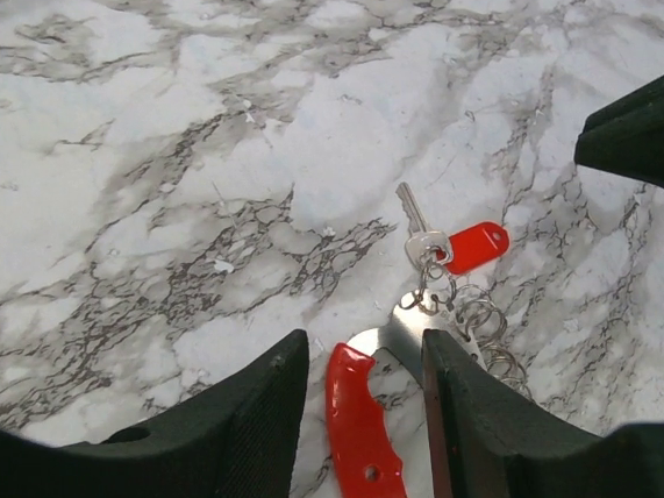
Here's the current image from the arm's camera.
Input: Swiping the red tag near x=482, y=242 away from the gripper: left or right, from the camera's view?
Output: right
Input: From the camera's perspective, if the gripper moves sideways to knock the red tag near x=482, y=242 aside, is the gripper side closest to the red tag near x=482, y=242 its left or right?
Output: right
